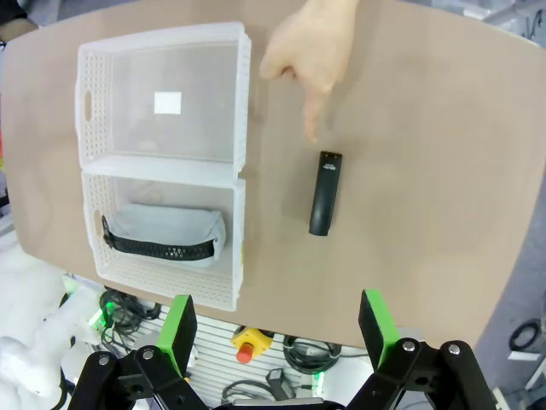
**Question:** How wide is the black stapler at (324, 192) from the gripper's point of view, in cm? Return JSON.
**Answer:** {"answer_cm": 3.1}

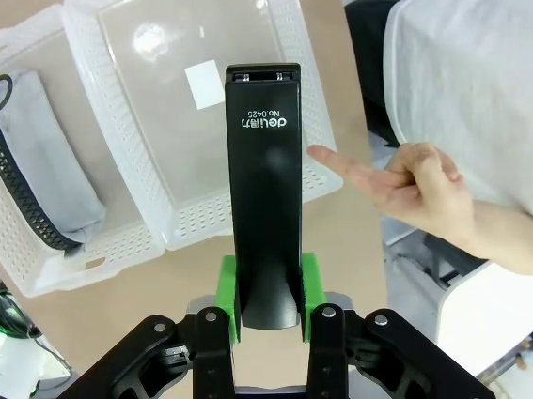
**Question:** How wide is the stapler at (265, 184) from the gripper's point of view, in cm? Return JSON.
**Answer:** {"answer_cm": 2.5}

